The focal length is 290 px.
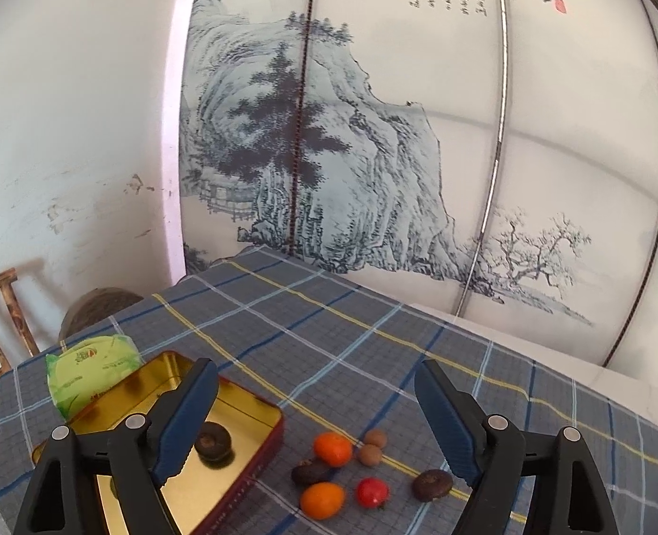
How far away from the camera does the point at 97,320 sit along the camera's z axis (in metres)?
0.725

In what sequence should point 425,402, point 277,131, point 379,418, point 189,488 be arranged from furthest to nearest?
point 277,131
point 379,418
point 189,488
point 425,402

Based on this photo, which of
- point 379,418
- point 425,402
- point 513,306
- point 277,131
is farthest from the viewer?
point 277,131

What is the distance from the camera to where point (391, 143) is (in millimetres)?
635

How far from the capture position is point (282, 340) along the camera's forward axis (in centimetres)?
44.5

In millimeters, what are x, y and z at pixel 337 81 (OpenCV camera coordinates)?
(26, -465, 618)

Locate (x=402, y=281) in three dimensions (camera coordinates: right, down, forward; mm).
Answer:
(192, 36, 738)

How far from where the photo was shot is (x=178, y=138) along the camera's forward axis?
86.6 centimetres

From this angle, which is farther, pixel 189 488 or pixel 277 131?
pixel 277 131

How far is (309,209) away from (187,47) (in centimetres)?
76.4

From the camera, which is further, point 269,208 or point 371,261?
point 269,208

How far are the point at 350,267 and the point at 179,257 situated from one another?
721 mm

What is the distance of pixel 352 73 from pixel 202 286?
2.001ft

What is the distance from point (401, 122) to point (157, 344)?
0.670 meters

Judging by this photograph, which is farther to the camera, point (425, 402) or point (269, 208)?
point (269, 208)

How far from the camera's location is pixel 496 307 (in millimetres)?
642

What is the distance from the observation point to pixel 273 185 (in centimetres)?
79.1

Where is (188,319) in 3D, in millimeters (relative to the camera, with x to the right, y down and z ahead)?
(-243, 88, 455)

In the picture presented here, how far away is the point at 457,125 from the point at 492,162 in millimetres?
115

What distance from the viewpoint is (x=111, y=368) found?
0.259m

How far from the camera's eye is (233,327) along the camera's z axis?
1.491ft

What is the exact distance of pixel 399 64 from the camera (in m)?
0.551

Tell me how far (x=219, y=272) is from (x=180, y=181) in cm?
52.5
